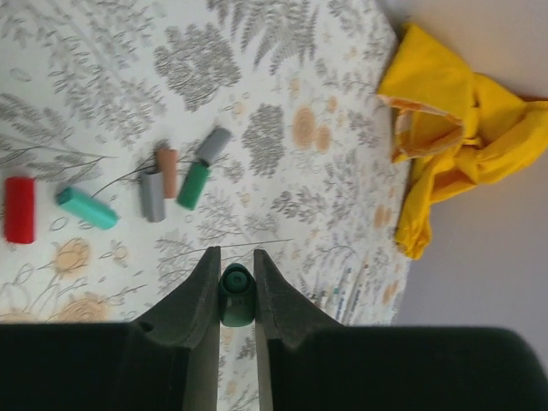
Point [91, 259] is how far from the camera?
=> Point [91, 259] is at a depth of 0.200 m.
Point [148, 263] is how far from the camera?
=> Point [148, 263] is at a depth of 0.233 m.
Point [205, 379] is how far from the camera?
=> Point [205, 379] is at a depth of 0.069 m.
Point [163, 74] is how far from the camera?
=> Point [163, 74] is at a depth of 0.219 m.
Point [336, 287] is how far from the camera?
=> Point [336, 287] is at a depth of 0.482 m.
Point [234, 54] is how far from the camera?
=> Point [234, 54] is at a depth of 0.264 m.
